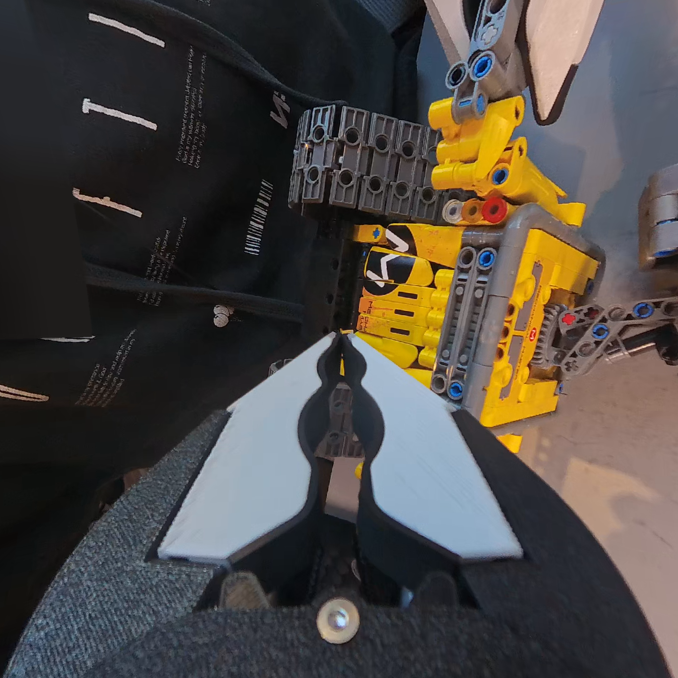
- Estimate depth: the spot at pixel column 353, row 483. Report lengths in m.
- around 0.324 m
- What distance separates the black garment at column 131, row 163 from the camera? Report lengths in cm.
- around 21.3 cm
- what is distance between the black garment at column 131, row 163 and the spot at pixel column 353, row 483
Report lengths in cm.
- around 27.6 cm
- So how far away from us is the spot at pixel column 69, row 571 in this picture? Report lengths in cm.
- around 5.8 cm
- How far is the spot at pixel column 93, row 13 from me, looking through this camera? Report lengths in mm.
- around 202 mm
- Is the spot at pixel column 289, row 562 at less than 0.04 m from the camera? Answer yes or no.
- no
